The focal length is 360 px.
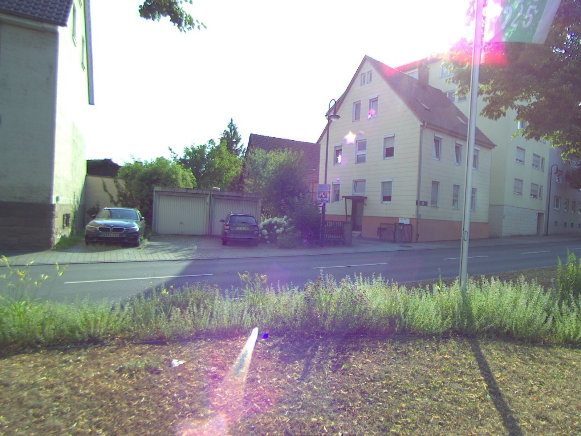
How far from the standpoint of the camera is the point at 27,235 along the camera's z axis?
1219 cm

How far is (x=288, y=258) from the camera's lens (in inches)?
492

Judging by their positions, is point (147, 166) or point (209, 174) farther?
point (209, 174)

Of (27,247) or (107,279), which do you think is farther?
(27,247)

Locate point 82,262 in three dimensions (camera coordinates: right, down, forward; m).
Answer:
(-5.88, 1.22, 10.60)

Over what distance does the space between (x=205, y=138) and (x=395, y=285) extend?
38066mm

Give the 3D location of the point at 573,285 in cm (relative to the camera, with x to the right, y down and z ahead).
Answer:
(425, 98, 509)

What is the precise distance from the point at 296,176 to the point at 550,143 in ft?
44.8

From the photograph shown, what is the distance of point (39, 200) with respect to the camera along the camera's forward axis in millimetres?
12315

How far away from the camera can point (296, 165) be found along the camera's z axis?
2023 cm

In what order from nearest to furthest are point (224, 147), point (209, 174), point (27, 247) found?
point (27, 247) < point (209, 174) < point (224, 147)

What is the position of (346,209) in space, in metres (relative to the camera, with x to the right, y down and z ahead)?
(4.11, -0.61, 26.09)

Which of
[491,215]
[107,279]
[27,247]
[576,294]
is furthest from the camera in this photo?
[491,215]

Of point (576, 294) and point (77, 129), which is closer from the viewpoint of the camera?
point (576, 294)

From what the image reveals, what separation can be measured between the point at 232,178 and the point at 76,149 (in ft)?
76.2

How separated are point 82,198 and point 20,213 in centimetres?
949

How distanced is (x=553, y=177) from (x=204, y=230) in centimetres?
3710

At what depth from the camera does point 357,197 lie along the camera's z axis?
82.9ft

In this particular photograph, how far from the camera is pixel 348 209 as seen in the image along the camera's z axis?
25927 millimetres

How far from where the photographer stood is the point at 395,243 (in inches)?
740

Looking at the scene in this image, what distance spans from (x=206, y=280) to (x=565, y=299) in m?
6.59

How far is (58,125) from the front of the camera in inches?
536

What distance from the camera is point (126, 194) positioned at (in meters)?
21.9
